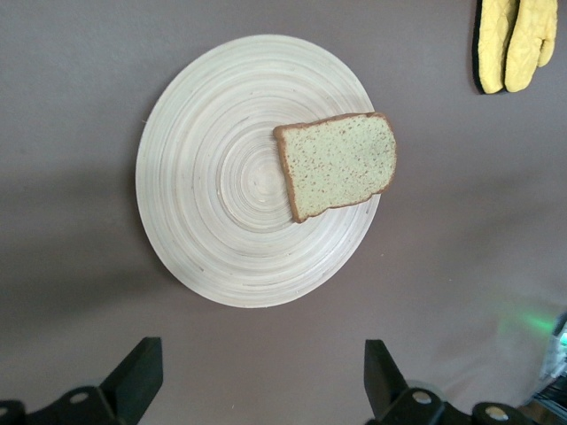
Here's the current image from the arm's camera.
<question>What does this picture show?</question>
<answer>A slice of bread rests on a round, whitish ringed plate on a grey surface, with black gripper parts at the bottom and yellow glove-like items at the top right.</answer>
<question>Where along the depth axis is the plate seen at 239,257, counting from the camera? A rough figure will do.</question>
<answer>16 in</answer>
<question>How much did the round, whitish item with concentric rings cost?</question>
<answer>The photo doesn't show what it cost, so I can't tell.</answer>
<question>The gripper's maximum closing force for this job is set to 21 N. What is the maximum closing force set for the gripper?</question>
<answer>21 N</answer>
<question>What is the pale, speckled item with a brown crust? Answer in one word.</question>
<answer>Bread</answer>
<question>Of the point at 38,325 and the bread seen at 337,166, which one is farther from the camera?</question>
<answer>The bread seen at 337,166</answer>
